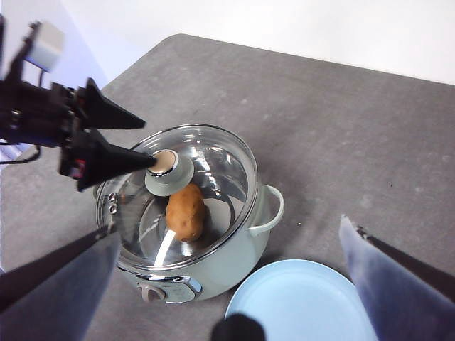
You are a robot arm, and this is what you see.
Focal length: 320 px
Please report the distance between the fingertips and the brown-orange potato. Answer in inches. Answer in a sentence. The distance from the fingertips to the brown-orange potato is 13.7 inches.
